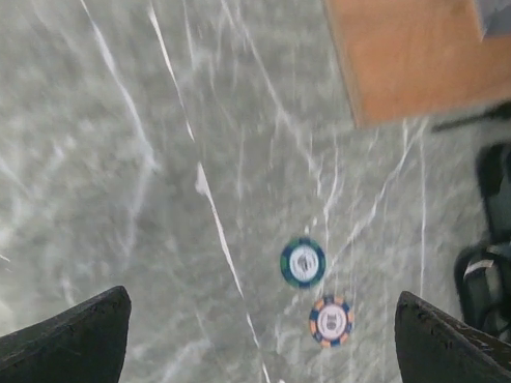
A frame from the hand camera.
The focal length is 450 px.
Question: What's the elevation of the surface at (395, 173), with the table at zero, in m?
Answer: Its height is 0.000 meters.

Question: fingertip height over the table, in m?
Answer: I'd estimate 0.174 meters.

